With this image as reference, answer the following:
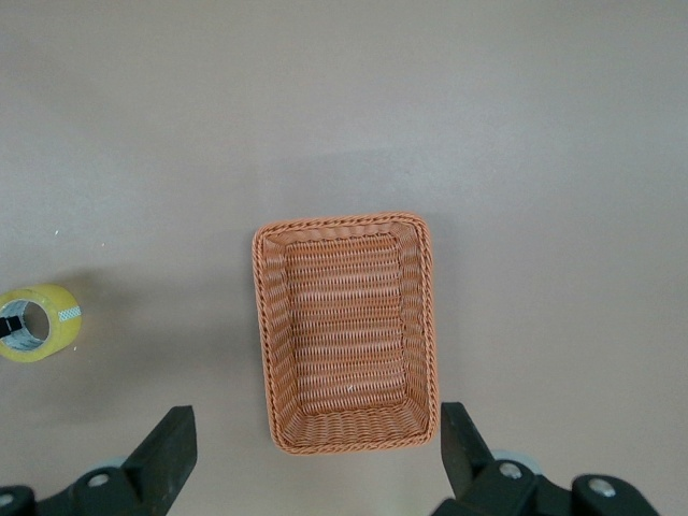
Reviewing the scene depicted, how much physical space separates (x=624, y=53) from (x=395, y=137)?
345 millimetres

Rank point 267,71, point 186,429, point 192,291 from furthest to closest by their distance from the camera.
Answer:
point 192,291
point 267,71
point 186,429

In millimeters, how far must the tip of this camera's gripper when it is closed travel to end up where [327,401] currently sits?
514

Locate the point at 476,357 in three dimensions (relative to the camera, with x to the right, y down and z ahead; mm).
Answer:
(201, 151, 643)

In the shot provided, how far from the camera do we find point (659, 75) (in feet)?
1.94

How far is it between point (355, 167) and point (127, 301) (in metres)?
0.41

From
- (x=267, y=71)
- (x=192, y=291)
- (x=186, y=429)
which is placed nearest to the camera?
(x=186, y=429)

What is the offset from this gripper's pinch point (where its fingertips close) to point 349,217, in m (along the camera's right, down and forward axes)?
(0.015, -0.117, 0.408)

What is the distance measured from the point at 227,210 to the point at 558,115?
50.4cm

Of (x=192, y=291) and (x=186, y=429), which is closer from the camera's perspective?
(x=186, y=429)

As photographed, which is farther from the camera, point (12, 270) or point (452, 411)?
point (12, 270)

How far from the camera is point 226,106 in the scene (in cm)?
60.3

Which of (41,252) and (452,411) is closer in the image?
(452,411)

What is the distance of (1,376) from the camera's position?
0.66 metres

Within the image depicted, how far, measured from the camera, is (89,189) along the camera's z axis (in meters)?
0.62

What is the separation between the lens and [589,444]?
25.85 inches

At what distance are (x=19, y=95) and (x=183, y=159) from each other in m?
0.26

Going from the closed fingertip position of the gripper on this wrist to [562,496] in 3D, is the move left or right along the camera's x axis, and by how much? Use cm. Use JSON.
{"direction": "right", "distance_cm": 6.4}

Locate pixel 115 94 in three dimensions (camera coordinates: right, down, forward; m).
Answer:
(-0.338, -0.242, 0.603)

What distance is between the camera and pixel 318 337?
0.64 meters

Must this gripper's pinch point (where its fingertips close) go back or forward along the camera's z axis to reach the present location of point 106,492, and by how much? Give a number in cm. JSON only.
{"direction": "back", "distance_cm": 6.6}

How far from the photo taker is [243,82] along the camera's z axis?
0.60 meters

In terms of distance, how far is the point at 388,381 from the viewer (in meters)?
0.65

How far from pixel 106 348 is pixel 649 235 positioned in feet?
2.79

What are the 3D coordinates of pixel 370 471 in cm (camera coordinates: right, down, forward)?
(3.8, 33.7, 65.9)

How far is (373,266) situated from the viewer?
627 mm

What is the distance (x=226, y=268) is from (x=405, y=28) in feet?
1.43
